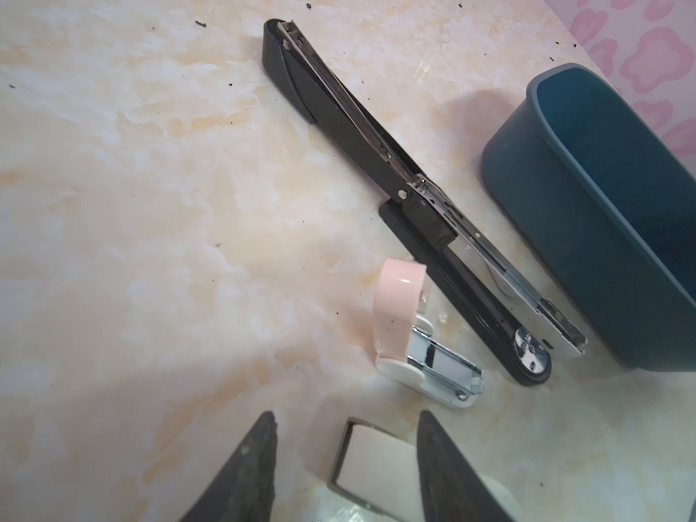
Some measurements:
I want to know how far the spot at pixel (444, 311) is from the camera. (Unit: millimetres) 193 millimetres
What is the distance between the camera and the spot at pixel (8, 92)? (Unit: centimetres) 14.4 centimetres
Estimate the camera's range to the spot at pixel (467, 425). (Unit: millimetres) 168 millimetres
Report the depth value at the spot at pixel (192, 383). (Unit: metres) 0.127 metres
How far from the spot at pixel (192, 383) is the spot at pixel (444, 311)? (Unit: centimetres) 14.9 centimetres
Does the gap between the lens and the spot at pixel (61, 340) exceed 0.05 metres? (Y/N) Y
